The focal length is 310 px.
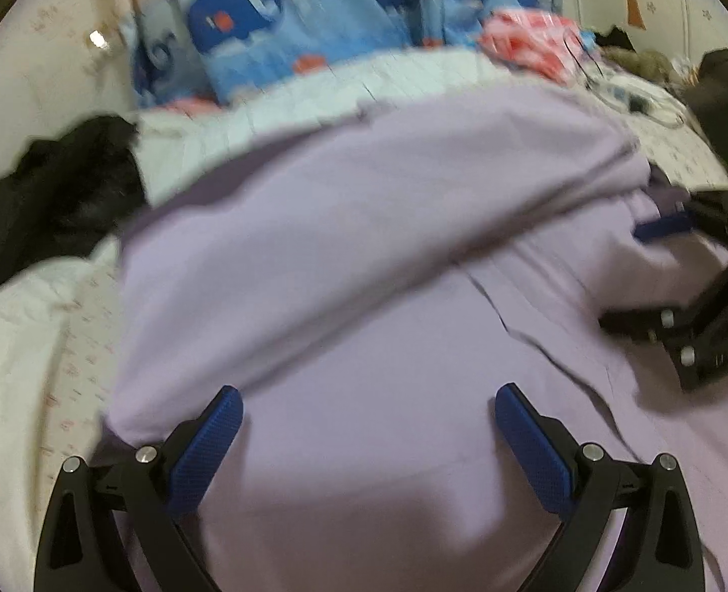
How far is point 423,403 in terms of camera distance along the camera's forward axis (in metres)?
0.131

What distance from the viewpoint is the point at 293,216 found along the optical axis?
0.147 meters

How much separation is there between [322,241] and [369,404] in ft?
0.259

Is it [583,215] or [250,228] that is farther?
[583,215]

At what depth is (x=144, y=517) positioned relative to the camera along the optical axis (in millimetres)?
40

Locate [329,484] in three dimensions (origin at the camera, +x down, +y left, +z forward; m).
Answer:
(0.079, 0.014, 0.112)

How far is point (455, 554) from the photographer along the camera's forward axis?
0.293 ft

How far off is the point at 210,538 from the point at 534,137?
29.9cm

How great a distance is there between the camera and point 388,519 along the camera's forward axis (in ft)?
0.343

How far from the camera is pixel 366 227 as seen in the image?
0.488 ft

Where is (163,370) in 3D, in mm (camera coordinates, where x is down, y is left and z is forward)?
(37, 102, 131)

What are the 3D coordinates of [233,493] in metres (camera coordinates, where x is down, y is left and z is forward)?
(0.090, 0.060, 0.112)

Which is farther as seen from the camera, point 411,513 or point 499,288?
point 499,288

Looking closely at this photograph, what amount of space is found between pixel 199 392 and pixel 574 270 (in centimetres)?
21.8

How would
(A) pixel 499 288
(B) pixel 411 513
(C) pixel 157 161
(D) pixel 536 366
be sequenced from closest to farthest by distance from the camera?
(B) pixel 411 513, (D) pixel 536 366, (A) pixel 499 288, (C) pixel 157 161

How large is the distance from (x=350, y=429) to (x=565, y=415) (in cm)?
10.1

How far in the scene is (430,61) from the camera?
586 mm

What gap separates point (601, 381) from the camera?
11.7 centimetres

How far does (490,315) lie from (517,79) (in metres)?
0.677

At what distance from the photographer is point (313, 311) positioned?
0.143 m

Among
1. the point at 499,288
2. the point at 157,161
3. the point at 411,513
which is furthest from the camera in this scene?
the point at 157,161

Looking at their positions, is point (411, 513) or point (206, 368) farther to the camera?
point (206, 368)

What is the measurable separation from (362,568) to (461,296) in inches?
5.67
